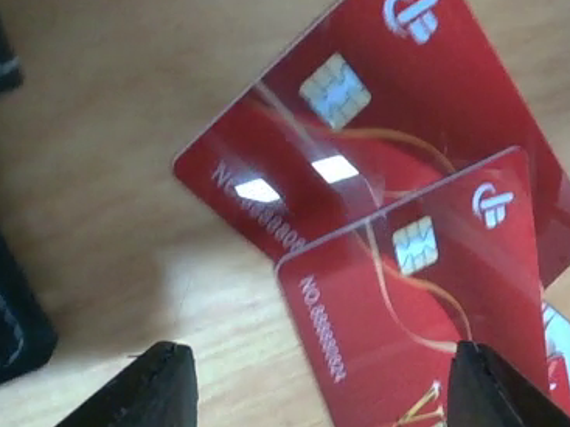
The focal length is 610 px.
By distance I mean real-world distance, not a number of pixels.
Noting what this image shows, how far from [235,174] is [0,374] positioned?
4.5cm

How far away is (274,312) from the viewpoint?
0.113 metres

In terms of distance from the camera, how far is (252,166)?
9.7 cm

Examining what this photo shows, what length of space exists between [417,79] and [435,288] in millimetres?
45

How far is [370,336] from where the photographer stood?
0.123m

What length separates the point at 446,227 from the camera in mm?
117

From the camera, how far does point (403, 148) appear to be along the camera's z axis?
4.15 inches

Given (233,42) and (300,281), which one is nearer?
(233,42)

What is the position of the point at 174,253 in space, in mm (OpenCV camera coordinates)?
(-18, 6, 100)

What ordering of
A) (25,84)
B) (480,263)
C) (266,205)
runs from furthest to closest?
(480,263) → (266,205) → (25,84)

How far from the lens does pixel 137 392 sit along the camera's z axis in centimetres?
7.8

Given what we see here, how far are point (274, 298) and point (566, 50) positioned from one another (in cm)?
7.1

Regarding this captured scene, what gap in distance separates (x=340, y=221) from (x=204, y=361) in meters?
0.035

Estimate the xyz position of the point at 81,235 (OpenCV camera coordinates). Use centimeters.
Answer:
(-3.0, 0.3, 9.3)

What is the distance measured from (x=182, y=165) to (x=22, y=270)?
0.028 m

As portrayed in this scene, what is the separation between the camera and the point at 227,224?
0.101 meters

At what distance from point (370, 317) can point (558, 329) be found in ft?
0.184

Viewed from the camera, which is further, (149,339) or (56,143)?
(149,339)

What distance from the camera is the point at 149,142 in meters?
0.090

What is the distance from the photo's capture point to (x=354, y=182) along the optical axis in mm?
105

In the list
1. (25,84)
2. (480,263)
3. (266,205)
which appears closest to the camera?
(25,84)

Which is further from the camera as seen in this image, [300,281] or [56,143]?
[300,281]

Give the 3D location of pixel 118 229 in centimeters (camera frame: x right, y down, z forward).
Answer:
(-2.5, 0.2, 9.5)
